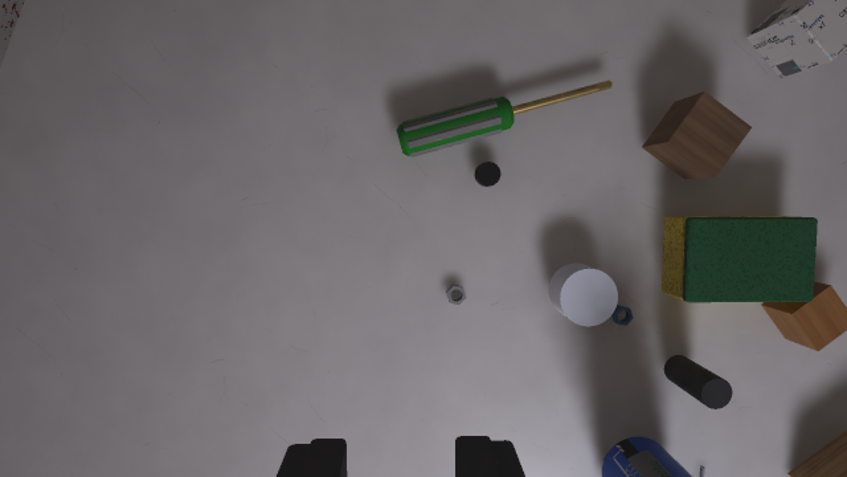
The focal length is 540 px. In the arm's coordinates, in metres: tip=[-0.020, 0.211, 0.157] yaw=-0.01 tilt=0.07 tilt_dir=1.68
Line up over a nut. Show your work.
Nut: at (459, 300)
Going straight down, the gripper lands at: (406, 293)
Gap right in the image ≈ 0.039 m
Gap up in the image ≈ -0.004 m
Image right, in the arm's axes = (cos(yaw), sin(yaw)) = (cos(-0.01), sin(-0.01)) = (1.000, -0.010)
Image up, in the arm's axes = (-sin(yaw), cos(yaw)) = (0.010, 1.000)
Move = gap right · image right + gap up · image up = 0.039 · (1.000, -0.010) + (-0.004) · (0.010, 1.000) = (0.039, -0.004) m
New position = tip + move = (-0.020, 0.211) + (0.039, -0.004) = (0.019, 0.207) m
Length of the move = √(0.039² + (-0.004)²) = 0.039 m
Already lined up (within 0.02 m)? 0.039 ≥ 0.02, so no
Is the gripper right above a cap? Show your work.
Cap: at (487, 174)
Going straight down, the gripper lands at: (406, 293)
Gap right in the image ≈ 0.058 m
Gap up in the image ≈ 0.087 m
Image right, in the arm's axes = (cos(yaw), sin(yaw)) = (cos(-0.01), sin(-0.01)) = (1.000, -0.010)
Image up, in the arm's axes = (-sin(yaw), cos(yaw)) = (0.010, 1.000)
Move = gap right · image right + gap up · image up = 0.058 · (1.000, -0.010) + 0.087 · (0.010, 1.000) = (0.059, 0.086) m
New position = tip + move = (-0.020, 0.211) + (0.059, 0.086) = (0.039, 0.297) m
Length of the move = √(0.059² + 0.086²) = 0.104 m
Lined up (within 0.02 m)? 0.104 ≥ 0.02, so no
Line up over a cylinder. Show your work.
Cylinder: at (582, 294)
Going straight down, the gripper lands at: (406, 293)
Gap right in the image ≈ 0.121 m
Gap up in the image ≈ 0.004 m
Image right, in the arm's axes = (cos(yaw), sin(yaw)) = (cos(-0.01), sin(-0.01)) = (1.000, -0.010)
Image up, in the arm's axes = (-sin(yaw), cos(yaw)) = (0.010, 1.000)
Move = gap right · image right + gap up · image up = 0.121 · (1.000, -0.010) + 0.004 · (0.010, 1.000) = (0.121, 0.003) m
New position = tip + move = (-0.020, 0.211) + (0.121, 0.003) = (0.101, 0.214) m
Length of the move = √(0.121² + 0.003²) = 0.121 m
Already lined up (within 0.02 m)? 0.121 ≥ 0.02, so no
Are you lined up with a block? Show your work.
Block: at (696, 137)
Going straight down, the gripper lands at: (406, 293)
Gap right in the image ≈ 0.191 m
Gap up in the image ≈ 0.109 m
Image right, in the arm's axes = (cos(yaw), sin(yaw)) = (cos(-0.01), sin(-0.01)) = (1.000, -0.010)
Image up, in the arm's axes = (-sin(yaw), cos(yaw)) = (0.010, 1.000)
Move = gap right · image right + gap up · image up = 0.191 · (1.000, -0.010) + 0.109 · (0.010, 1.000) = (0.192, 0.107) m
New position = tip + move = (-0.020, 0.211) + (0.192, 0.107) = (0.172, 0.318) m
Length of the move = √(0.192² + 0.107²) = 0.220 m
Lined up (within 0.02 m)? 0.220 ≥ 0.02, so no
